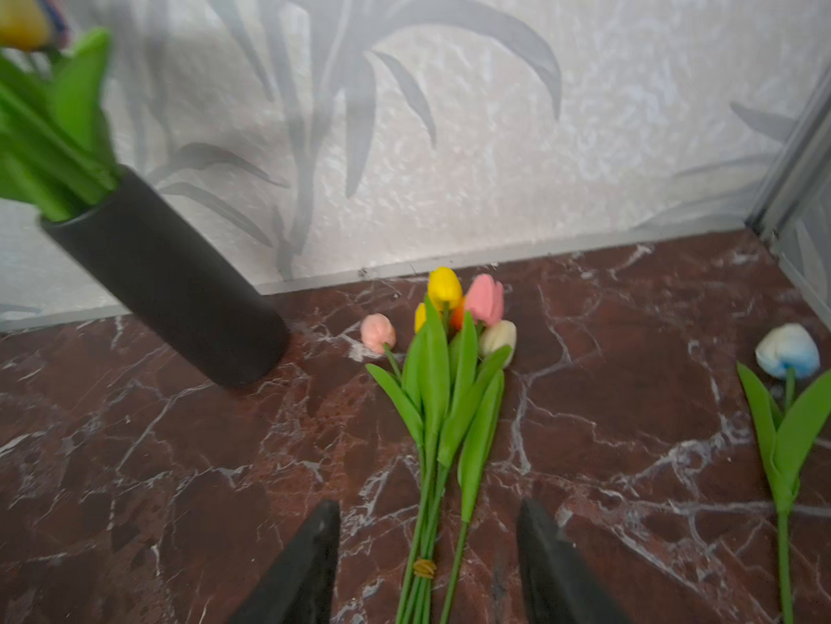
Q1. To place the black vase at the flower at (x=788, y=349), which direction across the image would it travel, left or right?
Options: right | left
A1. right

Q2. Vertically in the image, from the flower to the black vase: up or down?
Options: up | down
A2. up

